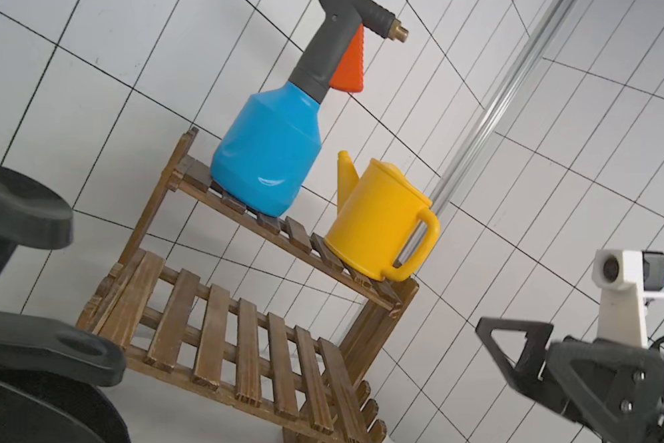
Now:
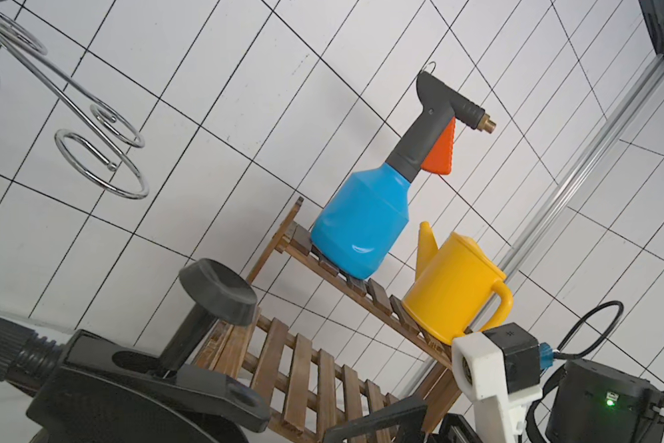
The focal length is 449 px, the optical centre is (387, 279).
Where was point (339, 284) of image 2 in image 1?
[250, 224]
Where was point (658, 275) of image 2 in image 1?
[583, 194]
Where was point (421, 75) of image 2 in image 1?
out of view
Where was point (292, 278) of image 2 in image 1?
[202, 225]
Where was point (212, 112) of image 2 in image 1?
[70, 27]
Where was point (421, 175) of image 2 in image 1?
[332, 95]
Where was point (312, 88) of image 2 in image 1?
out of view
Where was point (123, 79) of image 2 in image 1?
out of view
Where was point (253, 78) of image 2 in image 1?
out of view
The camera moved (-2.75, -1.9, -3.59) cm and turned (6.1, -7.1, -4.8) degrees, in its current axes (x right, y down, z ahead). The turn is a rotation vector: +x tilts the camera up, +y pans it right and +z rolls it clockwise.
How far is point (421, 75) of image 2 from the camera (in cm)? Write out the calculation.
In image 1: out of view, so can't triangulate
Estimated depth ≈ 53.1 cm
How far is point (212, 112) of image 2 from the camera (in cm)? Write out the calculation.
In image 1: (70, 27)
Lens distortion: small, but non-square pixels can throw off triangulation
Estimated depth ≈ 54.9 cm
